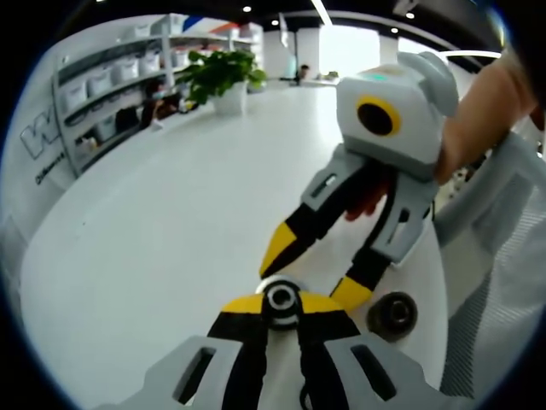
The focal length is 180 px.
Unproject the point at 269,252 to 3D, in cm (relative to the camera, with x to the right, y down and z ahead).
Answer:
(-0.7, 3.4, 14.1)

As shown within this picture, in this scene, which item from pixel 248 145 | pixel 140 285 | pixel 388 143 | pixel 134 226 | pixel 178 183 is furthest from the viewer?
pixel 248 145

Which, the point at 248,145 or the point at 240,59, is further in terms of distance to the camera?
the point at 240,59

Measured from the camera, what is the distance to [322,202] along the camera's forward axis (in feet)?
0.439

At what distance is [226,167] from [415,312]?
0.324 metres

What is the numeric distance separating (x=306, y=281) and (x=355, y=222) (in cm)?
9.1

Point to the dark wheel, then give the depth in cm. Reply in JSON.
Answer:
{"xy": [392, 314], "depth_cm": 9.7}

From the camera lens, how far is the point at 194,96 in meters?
0.546

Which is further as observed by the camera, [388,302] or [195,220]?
[195,220]

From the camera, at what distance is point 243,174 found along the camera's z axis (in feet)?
0.916

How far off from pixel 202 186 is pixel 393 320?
0.946 feet

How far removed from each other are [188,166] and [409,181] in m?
0.352

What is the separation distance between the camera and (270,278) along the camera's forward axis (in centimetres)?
13.3

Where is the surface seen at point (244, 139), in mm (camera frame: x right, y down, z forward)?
(-80, -165, 399)

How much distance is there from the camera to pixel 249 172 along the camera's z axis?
28.5 cm

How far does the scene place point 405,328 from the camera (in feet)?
0.287

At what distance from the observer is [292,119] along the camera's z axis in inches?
20.11

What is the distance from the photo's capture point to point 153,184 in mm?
287
